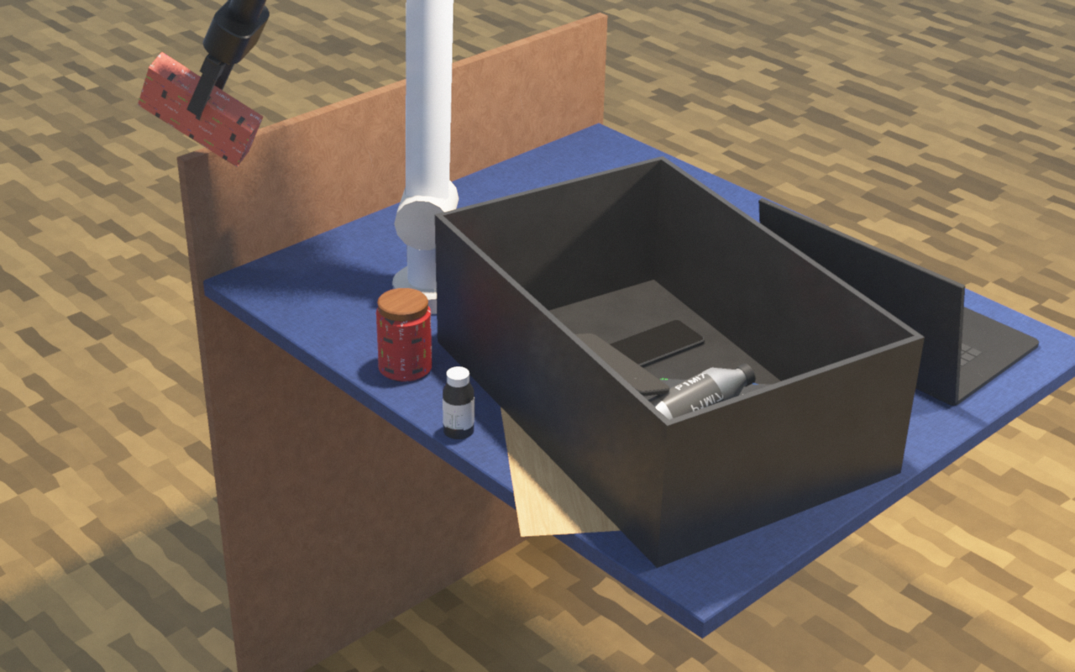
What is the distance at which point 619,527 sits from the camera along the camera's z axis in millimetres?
2058

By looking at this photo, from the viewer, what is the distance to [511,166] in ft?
9.634

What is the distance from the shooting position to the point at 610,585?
3.385 m

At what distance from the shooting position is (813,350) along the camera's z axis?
2.257 m

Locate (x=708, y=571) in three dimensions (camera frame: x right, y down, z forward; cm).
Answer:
(21.4, 29.5, 199.2)

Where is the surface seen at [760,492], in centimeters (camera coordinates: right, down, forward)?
(28.4, 20.0, 203.1)

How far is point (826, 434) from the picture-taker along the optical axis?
204.4 cm

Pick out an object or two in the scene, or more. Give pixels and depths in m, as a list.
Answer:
- bottle [458,405]: 2.188 m
- jar [404,334]: 2.286 m

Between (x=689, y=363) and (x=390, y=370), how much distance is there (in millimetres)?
447

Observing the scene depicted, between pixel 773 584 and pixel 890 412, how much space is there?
285mm

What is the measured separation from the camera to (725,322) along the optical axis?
2.438 meters

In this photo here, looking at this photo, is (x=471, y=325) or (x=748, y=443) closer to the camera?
(x=748, y=443)

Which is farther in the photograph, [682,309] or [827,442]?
[682,309]

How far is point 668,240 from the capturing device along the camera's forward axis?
2519 mm

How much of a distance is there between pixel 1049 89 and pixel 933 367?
3682mm

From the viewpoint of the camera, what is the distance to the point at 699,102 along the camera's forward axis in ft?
18.006

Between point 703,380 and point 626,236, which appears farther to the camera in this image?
point 626,236

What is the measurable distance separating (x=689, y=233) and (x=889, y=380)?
0.509m
